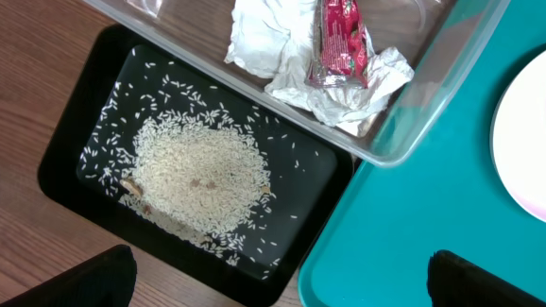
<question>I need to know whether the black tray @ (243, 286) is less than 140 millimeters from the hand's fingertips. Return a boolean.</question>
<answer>False</answer>
